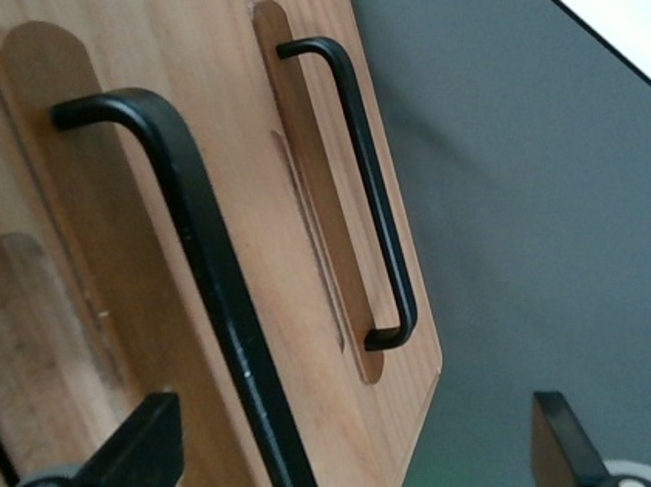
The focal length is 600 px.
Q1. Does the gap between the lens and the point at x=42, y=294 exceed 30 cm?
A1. no

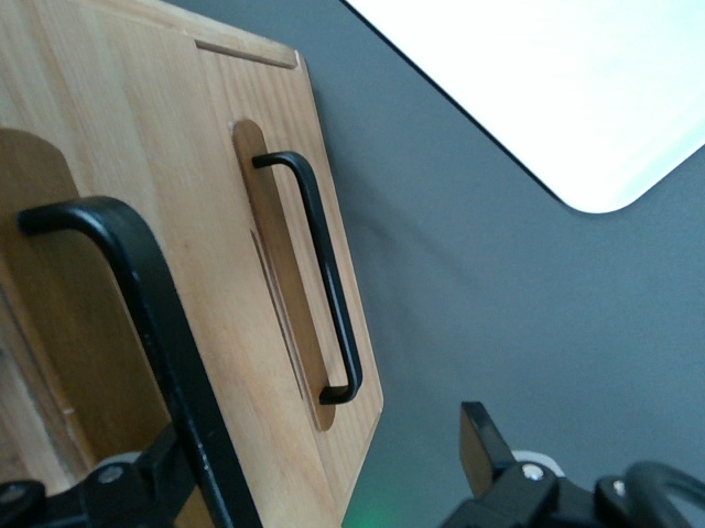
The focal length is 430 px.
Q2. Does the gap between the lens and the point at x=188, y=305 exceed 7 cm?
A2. yes

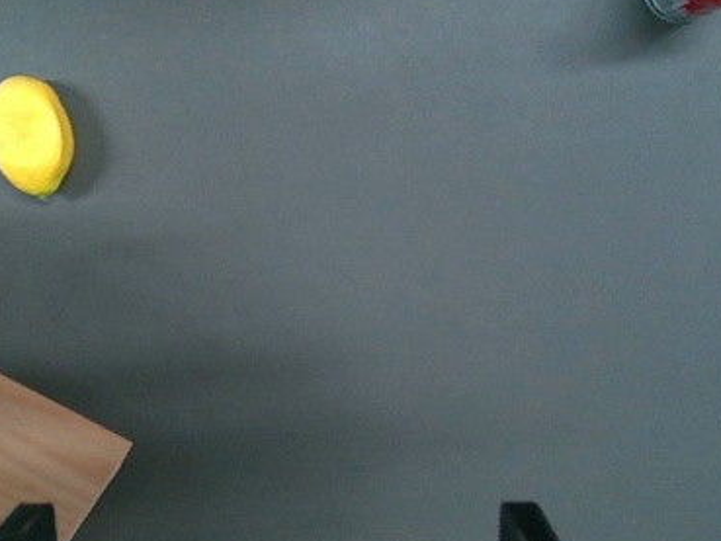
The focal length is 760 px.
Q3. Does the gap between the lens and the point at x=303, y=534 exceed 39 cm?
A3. yes

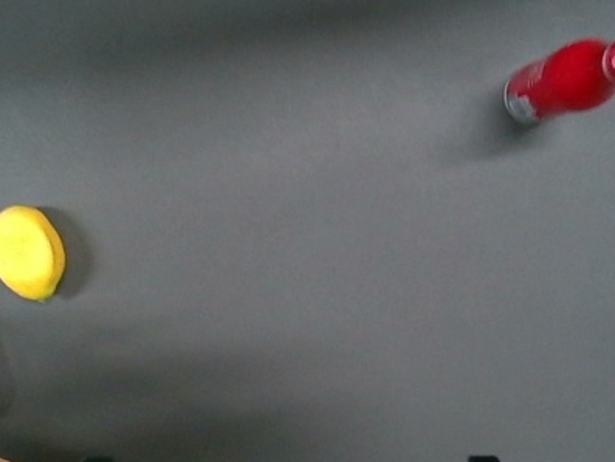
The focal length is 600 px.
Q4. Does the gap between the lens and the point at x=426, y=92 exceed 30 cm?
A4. yes

